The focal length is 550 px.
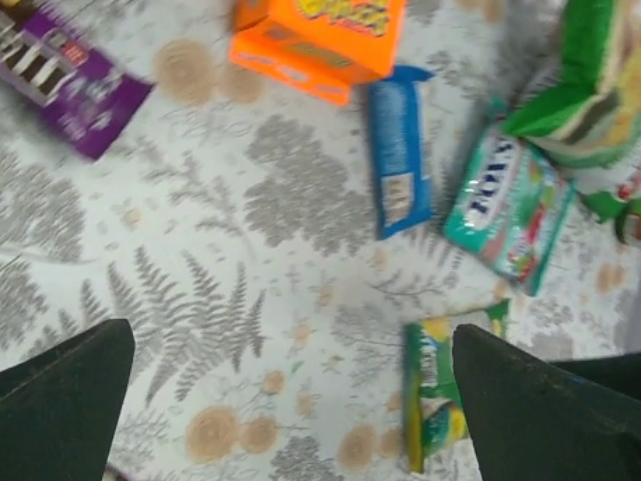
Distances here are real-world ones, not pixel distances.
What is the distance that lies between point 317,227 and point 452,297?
181 mm

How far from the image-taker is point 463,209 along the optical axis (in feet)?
1.634

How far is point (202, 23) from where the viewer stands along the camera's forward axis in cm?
34.0

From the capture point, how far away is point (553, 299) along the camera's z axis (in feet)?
2.115

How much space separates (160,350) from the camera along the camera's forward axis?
0.340 metres

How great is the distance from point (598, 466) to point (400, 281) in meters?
0.398

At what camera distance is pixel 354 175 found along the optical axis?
43.1cm

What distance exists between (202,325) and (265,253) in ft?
0.218

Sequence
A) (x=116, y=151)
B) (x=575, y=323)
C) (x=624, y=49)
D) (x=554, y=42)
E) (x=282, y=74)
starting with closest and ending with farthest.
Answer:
(x=116, y=151)
(x=282, y=74)
(x=624, y=49)
(x=554, y=42)
(x=575, y=323)

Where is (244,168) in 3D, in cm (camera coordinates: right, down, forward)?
(-5.1, -4.8, 36.8)

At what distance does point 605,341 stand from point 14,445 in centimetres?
79.5

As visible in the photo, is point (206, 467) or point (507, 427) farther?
point (206, 467)

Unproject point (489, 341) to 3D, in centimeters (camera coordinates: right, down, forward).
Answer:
(3.8, 2.3, 12.6)

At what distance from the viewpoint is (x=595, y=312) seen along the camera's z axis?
71.7 cm

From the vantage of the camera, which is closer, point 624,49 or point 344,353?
point 344,353

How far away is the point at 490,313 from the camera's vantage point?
542 mm

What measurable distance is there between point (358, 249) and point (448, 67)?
0.183 metres

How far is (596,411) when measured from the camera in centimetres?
8.6

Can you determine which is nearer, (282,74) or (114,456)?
(114,456)

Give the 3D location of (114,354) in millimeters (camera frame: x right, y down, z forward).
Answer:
(-52, 28, 134)

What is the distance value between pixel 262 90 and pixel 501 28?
28.1 centimetres

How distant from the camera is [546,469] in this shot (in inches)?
3.73

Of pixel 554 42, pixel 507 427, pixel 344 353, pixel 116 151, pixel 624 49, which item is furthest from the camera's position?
pixel 554 42
